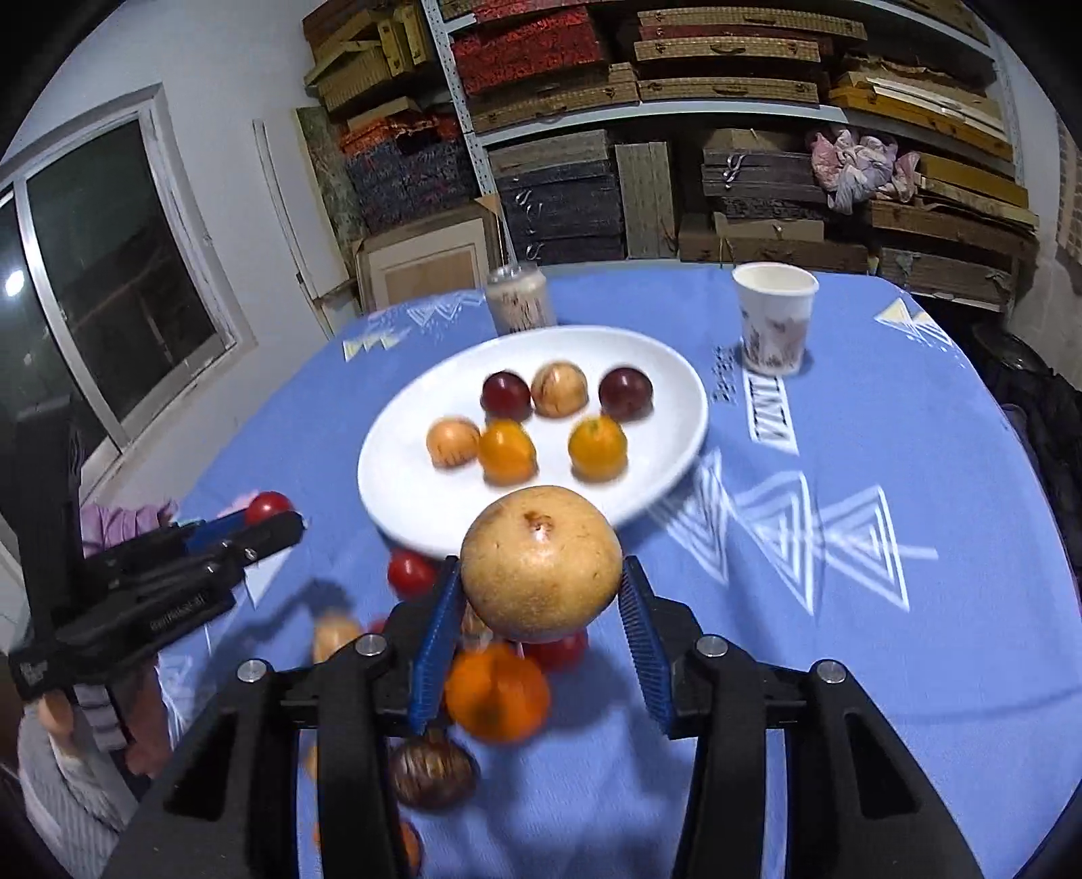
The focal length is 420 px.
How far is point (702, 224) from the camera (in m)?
1.15
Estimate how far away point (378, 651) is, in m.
0.07
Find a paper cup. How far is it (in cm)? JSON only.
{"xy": [775, 312], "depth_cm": 27.0}
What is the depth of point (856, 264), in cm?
89.8
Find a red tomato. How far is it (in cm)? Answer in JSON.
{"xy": [411, 575], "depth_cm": 22.2}
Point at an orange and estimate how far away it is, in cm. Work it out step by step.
Location: (599, 443)
Edges: (590, 417), (606, 480)
Size in the image = √((606 - 590)² + (480 - 417)²) = 65 px
Actual size ≈ 4.0 cm
Distance = focal length × actual size / size in the image = 420 × 4.0 / 65 = 25.8 cm
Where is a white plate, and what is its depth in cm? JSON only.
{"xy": [426, 508], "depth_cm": 27.7}
